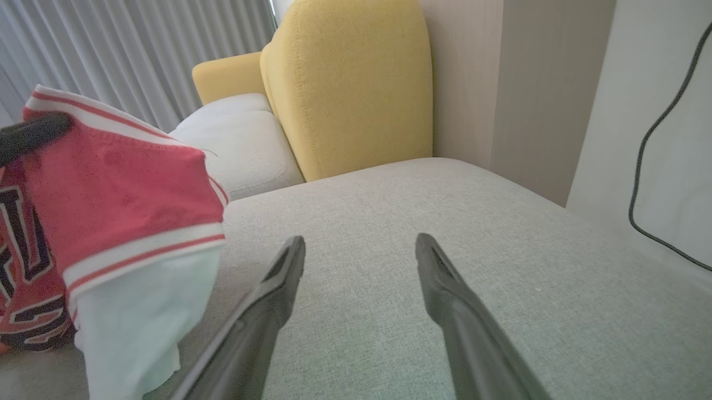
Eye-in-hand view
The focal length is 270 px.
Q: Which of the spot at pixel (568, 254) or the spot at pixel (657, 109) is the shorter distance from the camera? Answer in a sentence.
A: Between the spot at pixel (568, 254) and the spot at pixel (657, 109), the one that comes first in depth is the spot at pixel (568, 254).
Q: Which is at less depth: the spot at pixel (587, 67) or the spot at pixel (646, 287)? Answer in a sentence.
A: Checking the spot at pixel (587, 67) against the spot at pixel (646, 287), the one with less depth is the spot at pixel (646, 287).
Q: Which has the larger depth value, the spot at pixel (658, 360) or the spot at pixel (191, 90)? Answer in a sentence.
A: Seen from the camera, of the spot at pixel (658, 360) and the spot at pixel (191, 90) the further one is the spot at pixel (191, 90).
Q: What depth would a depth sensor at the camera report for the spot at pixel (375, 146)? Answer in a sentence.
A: From where the picture was taken, the spot at pixel (375, 146) is about 60.3 centimeters away.
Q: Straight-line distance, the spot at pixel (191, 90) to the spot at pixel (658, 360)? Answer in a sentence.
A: The direct distance between the spot at pixel (191, 90) and the spot at pixel (658, 360) works out to 403.6 centimeters.
